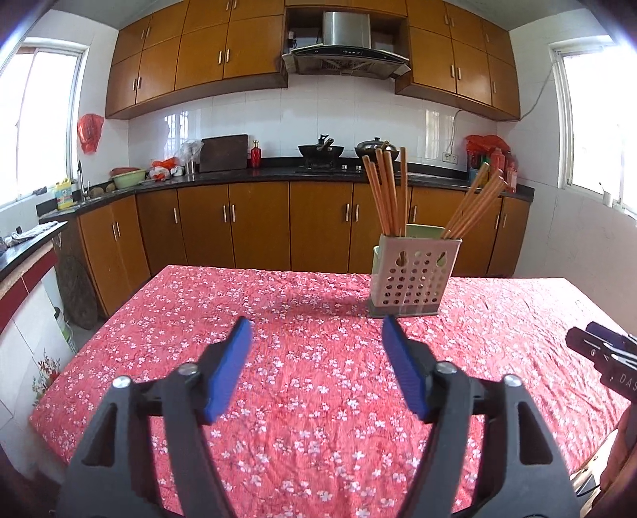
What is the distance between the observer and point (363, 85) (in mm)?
1607

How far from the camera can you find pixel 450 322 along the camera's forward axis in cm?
36.9

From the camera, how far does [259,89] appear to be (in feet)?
5.262

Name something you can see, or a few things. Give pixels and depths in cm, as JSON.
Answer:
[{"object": "red floral tablecloth", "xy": [303, 383], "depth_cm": 26.8}, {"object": "utensil holder", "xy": [414, 281], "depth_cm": 36.2}]

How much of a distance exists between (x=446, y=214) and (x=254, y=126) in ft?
5.274

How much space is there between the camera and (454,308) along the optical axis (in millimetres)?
410

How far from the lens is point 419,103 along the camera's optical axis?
1.653 m

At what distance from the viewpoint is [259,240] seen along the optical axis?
1.535 metres

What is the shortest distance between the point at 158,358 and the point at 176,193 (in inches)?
56.89

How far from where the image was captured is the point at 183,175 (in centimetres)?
169.4

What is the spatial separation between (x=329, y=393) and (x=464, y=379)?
22.3cm

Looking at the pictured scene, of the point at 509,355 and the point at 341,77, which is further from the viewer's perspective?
the point at 341,77

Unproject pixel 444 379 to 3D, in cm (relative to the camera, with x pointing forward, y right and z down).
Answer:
(6.8, 4.3, 4.1)

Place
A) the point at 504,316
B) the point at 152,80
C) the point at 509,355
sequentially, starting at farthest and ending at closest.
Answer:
1. the point at 152,80
2. the point at 504,316
3. the point at 509,355

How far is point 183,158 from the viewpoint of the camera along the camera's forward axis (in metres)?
1.715

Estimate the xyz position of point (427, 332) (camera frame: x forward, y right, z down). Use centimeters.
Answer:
(35.1, 17.6, 11.6)

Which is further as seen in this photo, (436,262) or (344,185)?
(344,185)

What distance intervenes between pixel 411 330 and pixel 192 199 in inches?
59.30
